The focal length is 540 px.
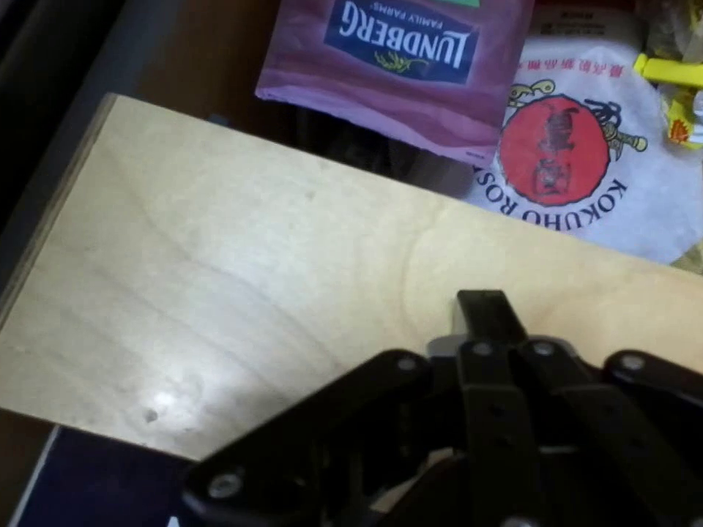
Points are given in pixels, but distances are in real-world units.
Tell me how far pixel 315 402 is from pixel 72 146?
0.123m

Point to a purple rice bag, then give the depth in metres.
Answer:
(398, 80), 0.313 metres

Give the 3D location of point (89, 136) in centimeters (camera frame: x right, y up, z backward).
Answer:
(-8.3, 4.0, -17.6)

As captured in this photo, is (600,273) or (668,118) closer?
(600,273)

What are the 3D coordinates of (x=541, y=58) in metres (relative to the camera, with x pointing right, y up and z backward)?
(0.140, 0.151, -0.390)

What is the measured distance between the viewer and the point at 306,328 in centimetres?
16.4

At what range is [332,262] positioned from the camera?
0.171 m

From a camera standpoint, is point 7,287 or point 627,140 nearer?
point 7,287

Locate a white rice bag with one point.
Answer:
(567,168)

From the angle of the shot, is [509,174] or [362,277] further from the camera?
[509,174]

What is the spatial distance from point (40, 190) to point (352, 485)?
5.16 inches

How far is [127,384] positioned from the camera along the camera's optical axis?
0.154 meters

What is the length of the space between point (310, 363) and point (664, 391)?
93 millimetres

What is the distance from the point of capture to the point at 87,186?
6.74 inches

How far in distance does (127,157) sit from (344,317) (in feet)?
0.283

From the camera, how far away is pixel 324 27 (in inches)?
12.16

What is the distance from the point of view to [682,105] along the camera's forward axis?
37.5 centimetres

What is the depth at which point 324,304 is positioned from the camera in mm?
166

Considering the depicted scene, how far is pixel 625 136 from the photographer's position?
0.381m
